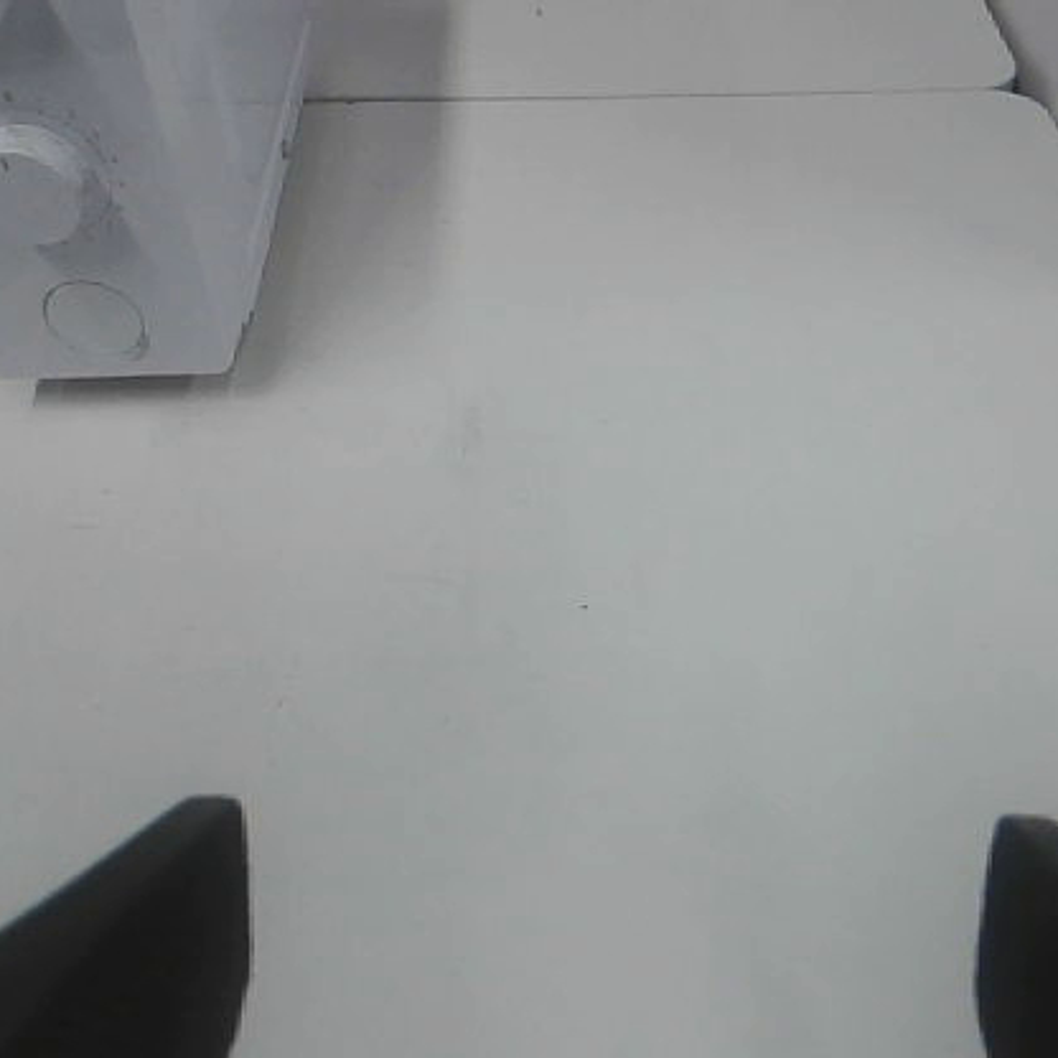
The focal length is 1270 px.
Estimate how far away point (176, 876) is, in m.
0.098
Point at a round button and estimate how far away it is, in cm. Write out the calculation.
Position in the image: (95, 316)
Opposite edges: (47, 319), (143, 319)
Size in the image = 143 - 47 = 96 px
Real size ≈ 3.5 cm
Distance = focal length * real size / size in the image = 1270 * 3.5 / 96 = 46.3 cm
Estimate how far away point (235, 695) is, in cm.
41.3
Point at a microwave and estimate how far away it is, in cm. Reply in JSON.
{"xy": [49, 176], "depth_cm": 41.8}
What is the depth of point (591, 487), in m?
0.475
